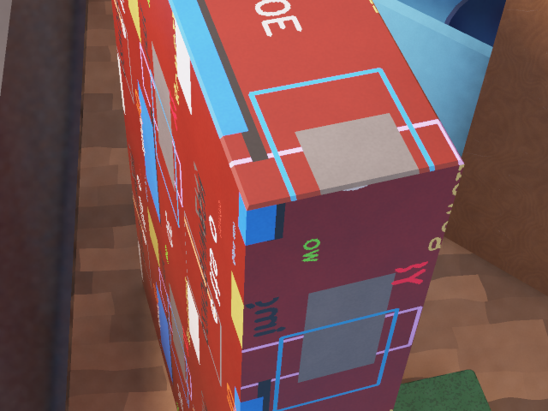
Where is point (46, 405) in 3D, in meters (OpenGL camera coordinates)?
(-0.117, -0.103, -0.510)

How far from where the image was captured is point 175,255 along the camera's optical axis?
0.371m

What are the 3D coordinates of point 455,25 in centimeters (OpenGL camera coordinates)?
(11.9, 11.8, -64.5)

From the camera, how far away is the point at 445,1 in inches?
27.77

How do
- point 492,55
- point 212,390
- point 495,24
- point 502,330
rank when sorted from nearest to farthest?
point 212,390 → point 492,55 → point 502,330 → point 495,24

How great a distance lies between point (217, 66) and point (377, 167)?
1.94 inches

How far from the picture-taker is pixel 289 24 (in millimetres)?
256

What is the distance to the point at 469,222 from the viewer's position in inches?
22.17

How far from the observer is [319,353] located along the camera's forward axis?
0.915 feet

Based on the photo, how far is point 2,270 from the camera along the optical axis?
40.5 centimetres

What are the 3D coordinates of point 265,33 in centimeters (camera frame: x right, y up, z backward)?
(-0.2, 4.4, -25.3)

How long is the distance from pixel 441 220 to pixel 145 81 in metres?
0.141

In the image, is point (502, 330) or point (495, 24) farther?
point (495, 24)

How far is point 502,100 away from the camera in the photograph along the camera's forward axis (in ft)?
1.606

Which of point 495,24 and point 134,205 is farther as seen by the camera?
point 495,24

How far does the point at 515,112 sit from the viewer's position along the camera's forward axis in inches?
19.25

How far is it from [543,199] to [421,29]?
0.358ft

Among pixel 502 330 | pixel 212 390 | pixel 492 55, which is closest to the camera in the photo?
pixel 212 390

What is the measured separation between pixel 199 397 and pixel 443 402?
0.151 m

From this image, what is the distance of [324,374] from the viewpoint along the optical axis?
290mm

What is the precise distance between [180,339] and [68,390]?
0.409 ft

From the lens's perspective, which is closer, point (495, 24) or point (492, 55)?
point (492, 55)
